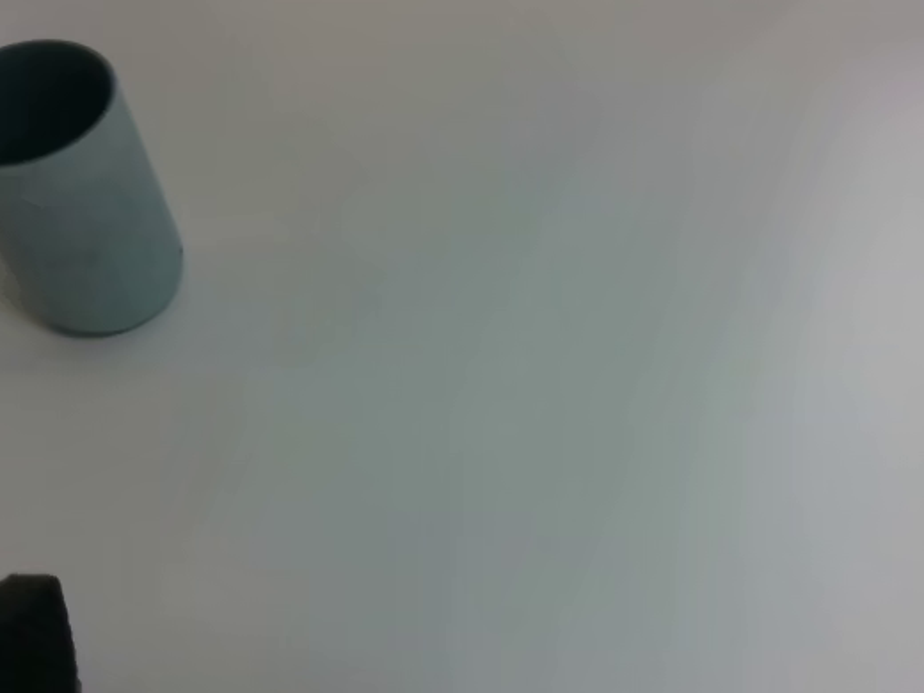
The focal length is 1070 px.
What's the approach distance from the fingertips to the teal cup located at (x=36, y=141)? 0.34 m
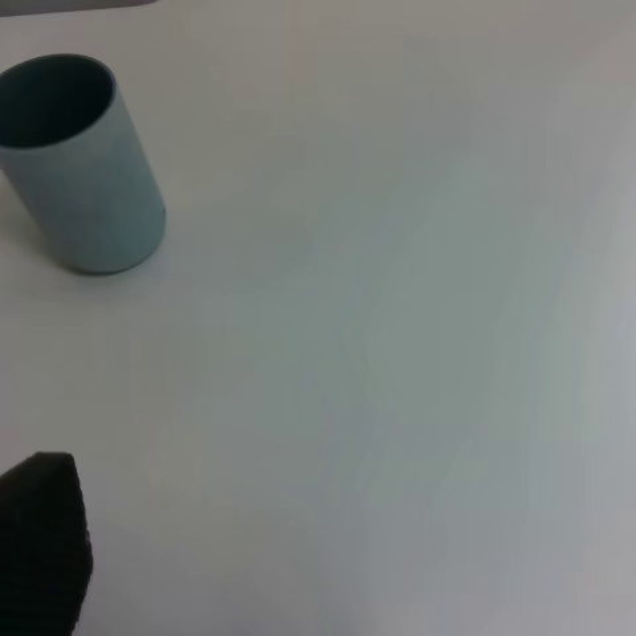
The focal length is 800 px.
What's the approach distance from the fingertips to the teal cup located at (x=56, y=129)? 0.34 m
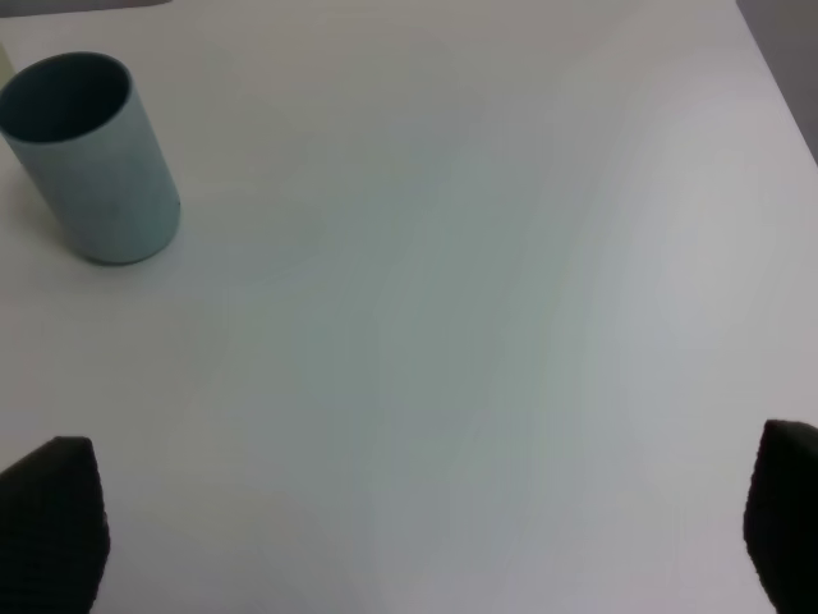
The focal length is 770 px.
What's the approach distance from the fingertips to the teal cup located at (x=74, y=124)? 0.34 m
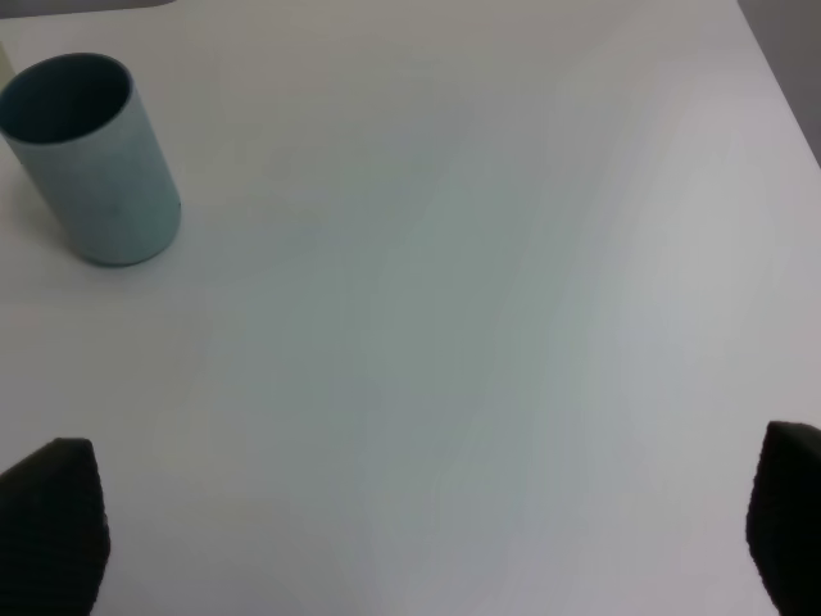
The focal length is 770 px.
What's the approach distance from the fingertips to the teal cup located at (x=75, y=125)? 0.34 m
